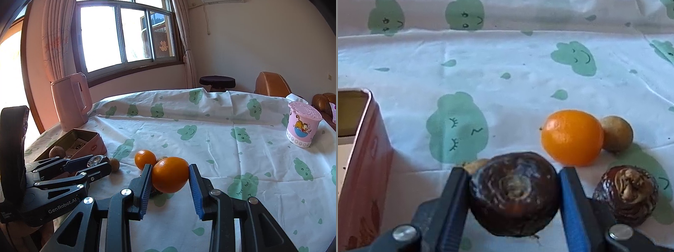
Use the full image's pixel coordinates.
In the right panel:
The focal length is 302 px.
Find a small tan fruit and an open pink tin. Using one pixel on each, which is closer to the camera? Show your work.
Small tan fruit: at (616, 133), depth ≈ 19.0 cm
Open pink tin: at (374, 137), depth ≈ 15.6 cm
Depths: 15.6 < 19.0
Closer: open pink tin
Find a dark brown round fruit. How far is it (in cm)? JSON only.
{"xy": [513, 194], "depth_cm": 10.6}
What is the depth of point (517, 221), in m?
0.102
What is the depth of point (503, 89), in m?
0.246
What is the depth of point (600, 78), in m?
0.269
